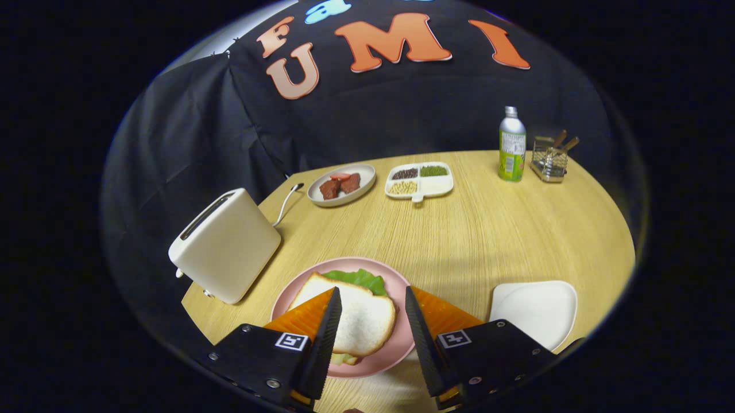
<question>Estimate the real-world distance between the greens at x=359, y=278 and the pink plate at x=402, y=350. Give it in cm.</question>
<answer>Estimated: 12.6 centimetres.</answer>
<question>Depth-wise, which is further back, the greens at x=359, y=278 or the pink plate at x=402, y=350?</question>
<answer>That would be the greens.</answer>
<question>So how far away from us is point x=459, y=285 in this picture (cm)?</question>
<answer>It's about 20.8 centimetres away.</answer>
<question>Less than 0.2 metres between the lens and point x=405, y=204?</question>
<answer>no</answer>
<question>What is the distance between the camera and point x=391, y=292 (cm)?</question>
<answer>The camera is 21.1 centimetres from point x=391, y=292.</answer>
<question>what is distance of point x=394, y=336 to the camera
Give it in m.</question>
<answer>Maybe 0.163 metres.</answer>
